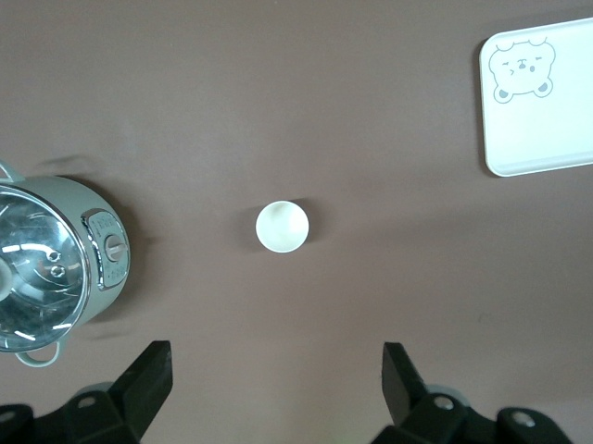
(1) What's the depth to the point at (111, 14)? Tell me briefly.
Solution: It's about 55.6 cm away.
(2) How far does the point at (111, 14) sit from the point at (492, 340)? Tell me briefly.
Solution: Best guess: 84.2 cm.
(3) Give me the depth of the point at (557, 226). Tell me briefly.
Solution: That's 60.7 cm.
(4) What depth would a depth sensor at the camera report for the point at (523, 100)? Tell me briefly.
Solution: Roughly 56.9 cm.
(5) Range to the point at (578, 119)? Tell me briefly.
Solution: Its depth is about 57.5 cm.
